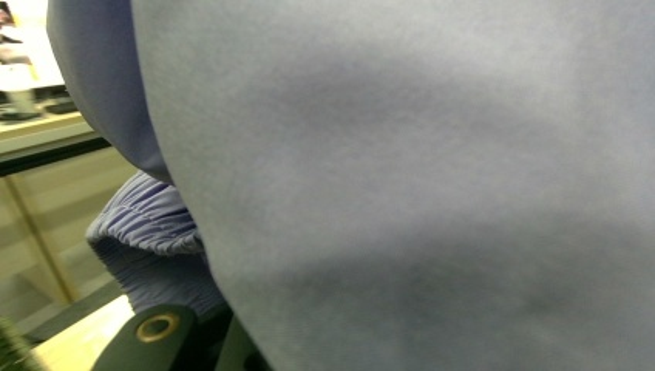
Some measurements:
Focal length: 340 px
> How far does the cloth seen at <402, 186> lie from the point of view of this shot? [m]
Its depth is about 0.051 meters.
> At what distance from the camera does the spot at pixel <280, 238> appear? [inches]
The spot at pixel <280, 238> sits about 2.1 inches away.
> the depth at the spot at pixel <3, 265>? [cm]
That's 115.2 centimeters.
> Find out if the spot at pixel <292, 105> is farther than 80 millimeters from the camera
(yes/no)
No
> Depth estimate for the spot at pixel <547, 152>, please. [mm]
50 millimeters, roughly.
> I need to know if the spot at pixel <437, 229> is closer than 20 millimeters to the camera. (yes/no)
No
